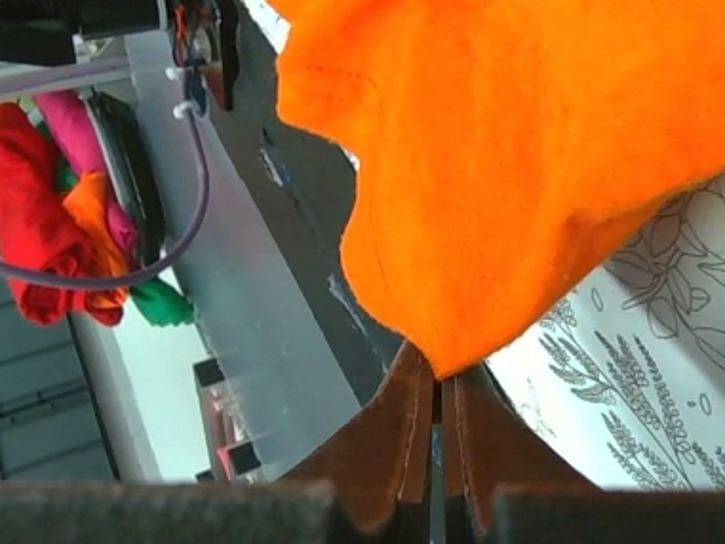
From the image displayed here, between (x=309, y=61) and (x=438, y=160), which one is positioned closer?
(x=438, y=160)

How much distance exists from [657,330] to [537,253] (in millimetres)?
53

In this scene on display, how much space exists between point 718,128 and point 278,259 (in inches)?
13.84

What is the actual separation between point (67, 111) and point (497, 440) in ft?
2.880

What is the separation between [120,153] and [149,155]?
3.0cm

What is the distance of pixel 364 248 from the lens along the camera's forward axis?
14.1 cm

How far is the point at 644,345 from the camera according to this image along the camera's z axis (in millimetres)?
156

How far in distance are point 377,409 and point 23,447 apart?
254.3cm

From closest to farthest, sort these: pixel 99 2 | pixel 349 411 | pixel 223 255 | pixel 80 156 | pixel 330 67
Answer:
pixel 330 67 < pixel 349 411 < pixel 99 2 < pixel 223 255 < pixel 80 156

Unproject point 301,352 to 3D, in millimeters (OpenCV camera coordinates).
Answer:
(-35, 48, 453)

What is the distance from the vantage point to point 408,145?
12.7 centimetres

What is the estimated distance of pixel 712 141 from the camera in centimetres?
9.9

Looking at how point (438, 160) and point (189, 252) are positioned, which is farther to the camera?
point (189, 252)

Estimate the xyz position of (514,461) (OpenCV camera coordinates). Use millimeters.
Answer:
(17, 22, 84)

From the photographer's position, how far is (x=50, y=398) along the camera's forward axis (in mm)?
2477

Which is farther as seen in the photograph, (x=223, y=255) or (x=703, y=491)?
(x=223, y=255)

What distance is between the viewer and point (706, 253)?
0.133 m

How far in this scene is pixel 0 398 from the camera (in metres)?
2.463

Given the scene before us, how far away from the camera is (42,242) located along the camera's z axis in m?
0.794

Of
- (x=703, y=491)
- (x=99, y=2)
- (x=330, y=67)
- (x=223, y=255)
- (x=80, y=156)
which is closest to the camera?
(x=703, y=491)

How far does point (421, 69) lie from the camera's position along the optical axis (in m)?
0.130

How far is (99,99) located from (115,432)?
179.0cm

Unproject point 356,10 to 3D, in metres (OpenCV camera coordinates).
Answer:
(-0.001, -0.050, 0.143)
